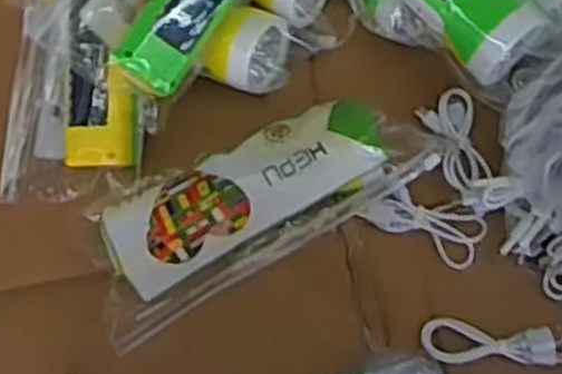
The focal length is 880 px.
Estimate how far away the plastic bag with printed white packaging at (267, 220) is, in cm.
52.6
